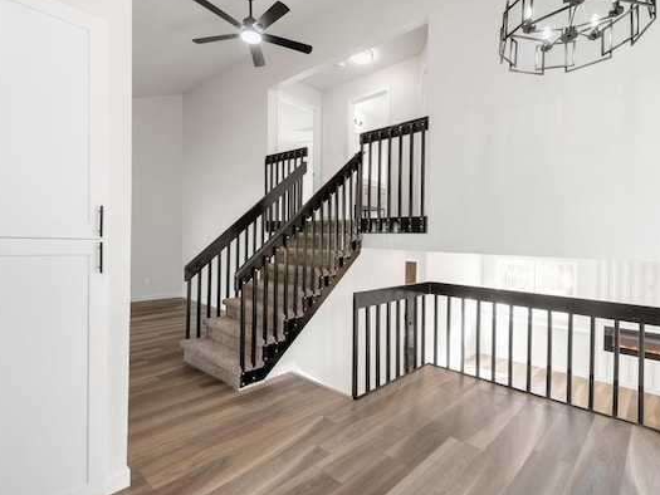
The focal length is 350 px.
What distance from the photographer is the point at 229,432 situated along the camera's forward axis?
2205 millimetres

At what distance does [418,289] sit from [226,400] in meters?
1.89

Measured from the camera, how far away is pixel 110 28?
1.71m

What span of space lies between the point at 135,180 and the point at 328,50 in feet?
14.3

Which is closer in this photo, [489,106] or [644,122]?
[644,122]

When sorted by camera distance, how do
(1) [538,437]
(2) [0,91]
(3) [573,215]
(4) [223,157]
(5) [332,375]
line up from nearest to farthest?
(2) [0,91], (1) [538,437], (3) [573,215], (5) [332,375], (4) [223,157]

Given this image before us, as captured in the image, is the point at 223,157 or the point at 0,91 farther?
the point at 223,157

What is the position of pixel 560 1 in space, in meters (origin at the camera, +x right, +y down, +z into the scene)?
(1.71, -1.82, 2.48)

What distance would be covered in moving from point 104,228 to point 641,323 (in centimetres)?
322

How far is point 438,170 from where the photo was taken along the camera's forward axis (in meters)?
3.29

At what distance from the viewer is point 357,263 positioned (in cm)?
446

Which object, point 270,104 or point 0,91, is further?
point 270,104

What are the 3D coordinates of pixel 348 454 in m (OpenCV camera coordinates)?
(0.11, 1.16, 1.94)

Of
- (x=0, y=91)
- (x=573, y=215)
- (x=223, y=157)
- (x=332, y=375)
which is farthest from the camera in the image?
(x=223, y=157)

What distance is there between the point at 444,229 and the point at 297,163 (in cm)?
263

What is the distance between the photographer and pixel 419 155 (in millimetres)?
4457

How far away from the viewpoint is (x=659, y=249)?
2.09 m

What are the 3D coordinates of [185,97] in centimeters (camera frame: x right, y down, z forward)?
(-288, -303, 728)

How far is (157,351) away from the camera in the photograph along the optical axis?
12.3 ft

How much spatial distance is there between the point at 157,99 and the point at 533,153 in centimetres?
700

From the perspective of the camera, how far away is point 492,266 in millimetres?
5955

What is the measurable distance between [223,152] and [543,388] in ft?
20.7

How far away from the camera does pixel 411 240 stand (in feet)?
11.6
